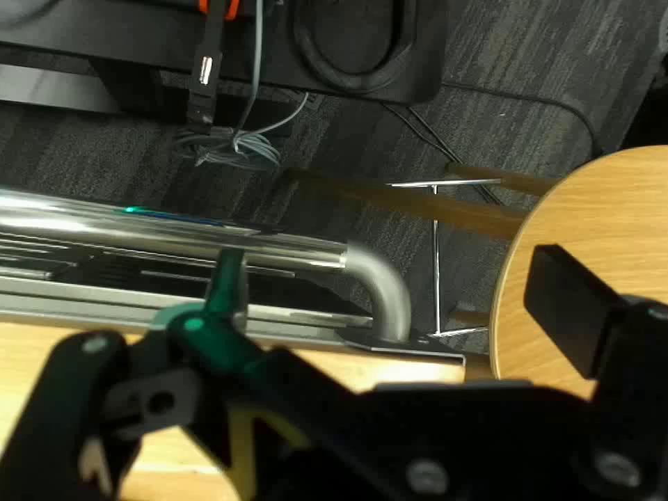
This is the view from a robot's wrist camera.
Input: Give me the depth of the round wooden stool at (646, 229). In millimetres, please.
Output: 558
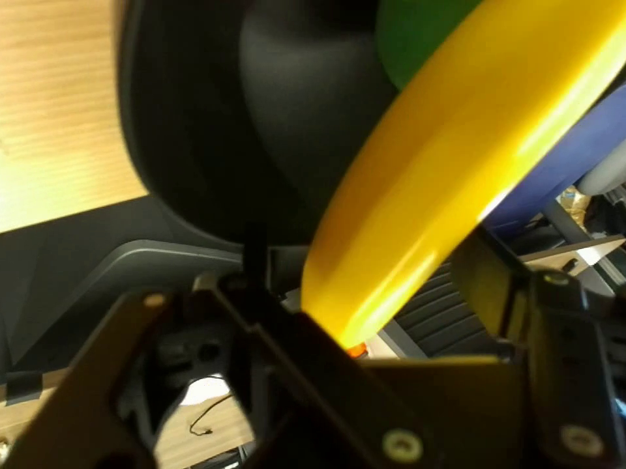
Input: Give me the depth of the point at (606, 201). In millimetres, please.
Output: 2377
